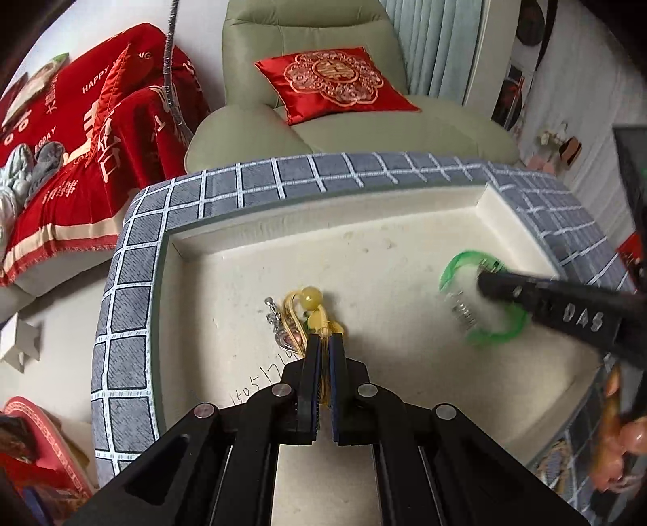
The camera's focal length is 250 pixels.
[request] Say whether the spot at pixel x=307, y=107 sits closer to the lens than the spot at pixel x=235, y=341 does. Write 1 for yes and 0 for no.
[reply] 0
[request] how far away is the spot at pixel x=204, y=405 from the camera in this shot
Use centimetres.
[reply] Approximately 6.8 cm.
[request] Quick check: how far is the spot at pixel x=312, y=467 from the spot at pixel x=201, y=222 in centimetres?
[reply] Approximately 16.4 cm.
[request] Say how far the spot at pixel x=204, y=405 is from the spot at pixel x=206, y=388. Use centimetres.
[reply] Approximately 6.3 cm.
